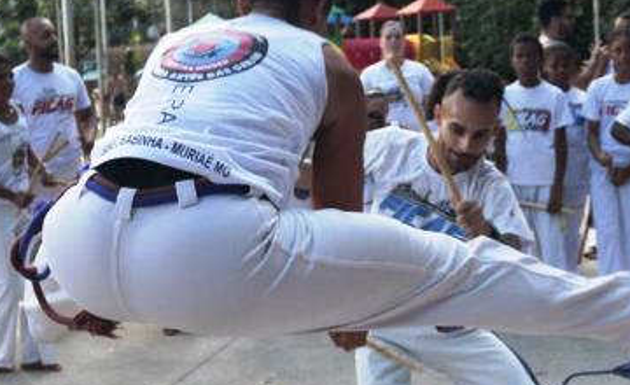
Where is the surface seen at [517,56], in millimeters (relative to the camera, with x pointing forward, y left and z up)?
(9665, -1365, 917)

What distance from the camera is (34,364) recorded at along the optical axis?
8.13m

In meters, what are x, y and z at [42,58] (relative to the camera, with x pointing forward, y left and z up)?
(9.16, 1.80, 0.89)

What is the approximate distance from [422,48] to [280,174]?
24988mm

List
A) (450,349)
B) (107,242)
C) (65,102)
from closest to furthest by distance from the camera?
(107,242)
(450,349)
(65,102)

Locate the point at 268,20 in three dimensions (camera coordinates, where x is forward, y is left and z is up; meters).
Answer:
(4.18, 0.14, 0.51)

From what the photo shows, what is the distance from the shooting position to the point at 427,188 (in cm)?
531

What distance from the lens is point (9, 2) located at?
1826 inches

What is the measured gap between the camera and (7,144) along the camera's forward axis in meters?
8.41

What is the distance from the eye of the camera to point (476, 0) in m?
37.0

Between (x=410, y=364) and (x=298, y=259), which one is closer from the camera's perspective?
(x=298, y=259)

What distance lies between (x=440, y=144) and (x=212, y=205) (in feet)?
6.12

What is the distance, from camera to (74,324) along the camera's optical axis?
4.31 m

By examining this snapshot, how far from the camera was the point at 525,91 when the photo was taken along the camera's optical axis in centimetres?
968

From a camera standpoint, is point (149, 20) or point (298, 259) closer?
point (298, 259)

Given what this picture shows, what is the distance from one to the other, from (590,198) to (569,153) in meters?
0.42

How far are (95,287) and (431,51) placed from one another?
2804 cm

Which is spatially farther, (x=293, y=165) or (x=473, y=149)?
(x=473, y=149)

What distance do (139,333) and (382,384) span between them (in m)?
4.44

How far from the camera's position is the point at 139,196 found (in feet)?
12.4

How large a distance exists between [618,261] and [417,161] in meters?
4.66

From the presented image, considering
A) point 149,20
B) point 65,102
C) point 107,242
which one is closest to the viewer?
point 107,242

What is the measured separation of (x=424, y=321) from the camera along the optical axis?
410 cm
